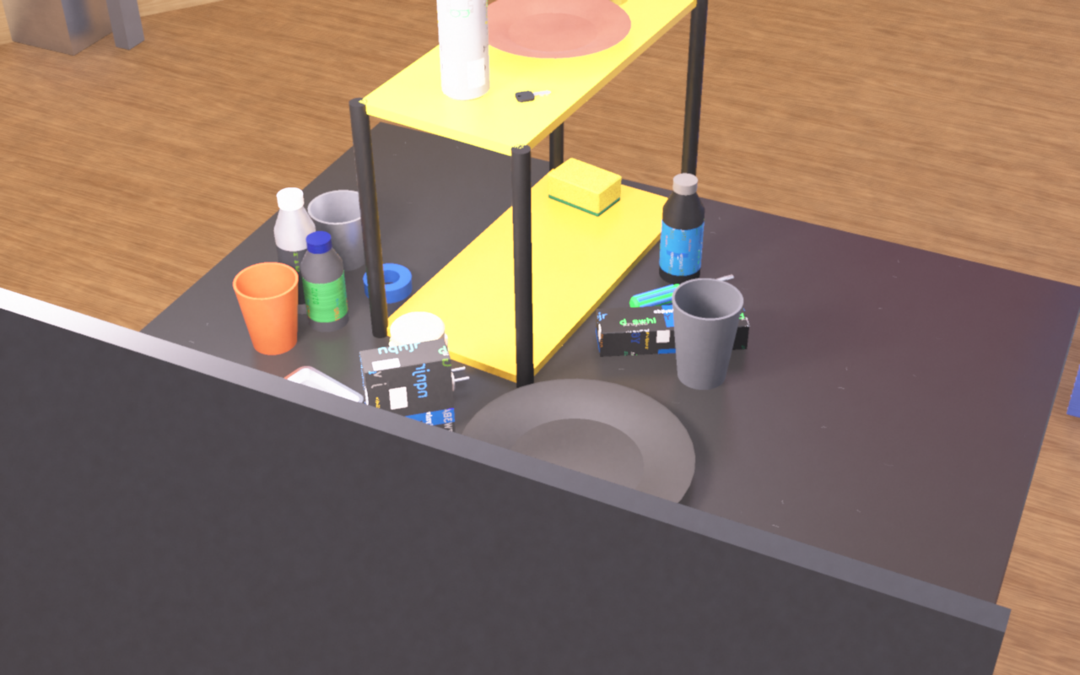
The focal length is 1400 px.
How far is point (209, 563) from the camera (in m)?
1.174
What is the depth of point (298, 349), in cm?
170.1
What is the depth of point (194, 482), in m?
1.116
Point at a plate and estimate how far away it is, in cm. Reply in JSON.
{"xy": [556, 27], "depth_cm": 166.6}
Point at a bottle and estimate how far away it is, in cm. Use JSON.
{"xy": [324, 284], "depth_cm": 168.5}
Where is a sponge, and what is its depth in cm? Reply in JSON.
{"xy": [584, 187], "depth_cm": 189.5}
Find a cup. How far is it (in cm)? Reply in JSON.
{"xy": [704, 335], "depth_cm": 157.4}
